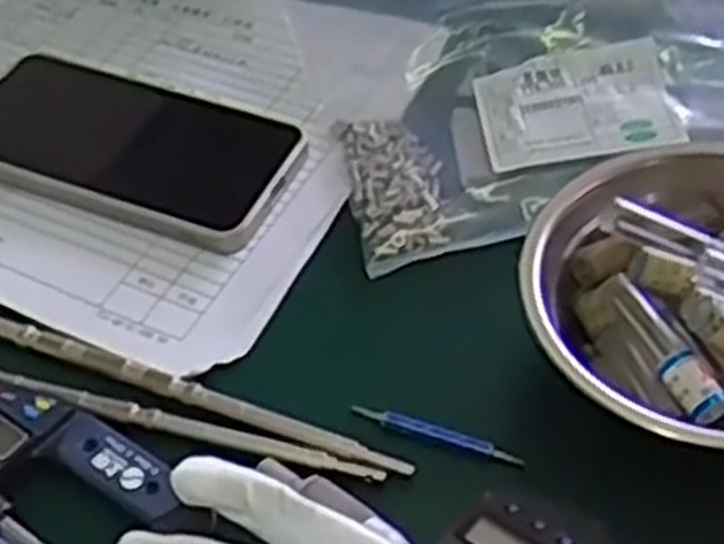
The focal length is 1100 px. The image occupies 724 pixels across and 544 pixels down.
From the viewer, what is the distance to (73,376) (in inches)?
15.80

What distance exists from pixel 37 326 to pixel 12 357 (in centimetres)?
1.7

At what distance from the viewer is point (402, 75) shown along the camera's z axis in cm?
51.1

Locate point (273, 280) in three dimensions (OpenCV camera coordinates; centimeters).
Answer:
(-3.5, 0.3, 43.5)

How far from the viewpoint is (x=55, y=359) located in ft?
1.34

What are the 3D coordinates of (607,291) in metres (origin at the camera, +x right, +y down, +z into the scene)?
(0.083, 0.007, 0.377)

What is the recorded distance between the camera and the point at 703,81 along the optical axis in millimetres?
471

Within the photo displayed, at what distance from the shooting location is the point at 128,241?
45.5cm

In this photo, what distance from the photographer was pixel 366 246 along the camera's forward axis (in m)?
0.44

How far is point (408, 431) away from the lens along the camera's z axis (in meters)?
0.38

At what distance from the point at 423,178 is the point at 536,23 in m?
0.09

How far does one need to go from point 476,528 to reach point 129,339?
156 millimetres

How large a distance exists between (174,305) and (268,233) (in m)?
0.05

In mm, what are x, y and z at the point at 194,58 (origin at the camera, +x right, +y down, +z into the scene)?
(-82, -103, 535)

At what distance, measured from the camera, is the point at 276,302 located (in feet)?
1.39

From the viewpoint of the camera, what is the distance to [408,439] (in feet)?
1.23

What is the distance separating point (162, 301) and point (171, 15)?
0.19 m
